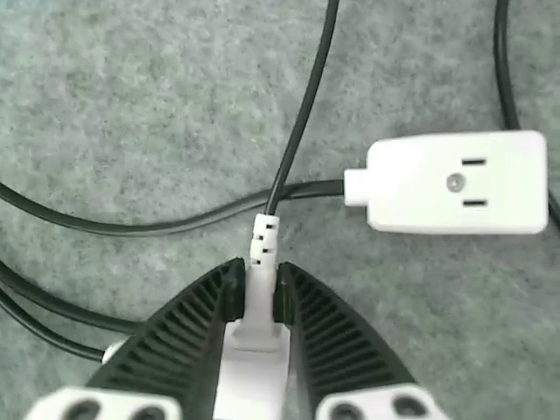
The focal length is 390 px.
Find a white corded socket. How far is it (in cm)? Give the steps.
Location: (465, 183)
Opposite edges: (446, 134), (446, 233)
Size in pixels = 233 - 134 = 99 px
Physical size ~ 2.9 cm
Distance from the camera = focal length * physical size / size in pixels = 390 * 2.9 / 99 = 11.4 cm
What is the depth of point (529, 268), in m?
0.134
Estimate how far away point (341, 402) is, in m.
0.077
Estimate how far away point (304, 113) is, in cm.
13.5
